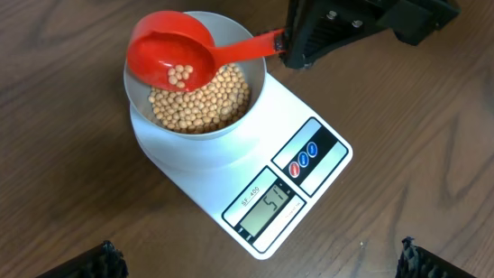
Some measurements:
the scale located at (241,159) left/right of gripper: left
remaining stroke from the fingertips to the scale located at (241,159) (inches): 8
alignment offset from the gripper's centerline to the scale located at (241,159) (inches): 1 to the left, 2 down
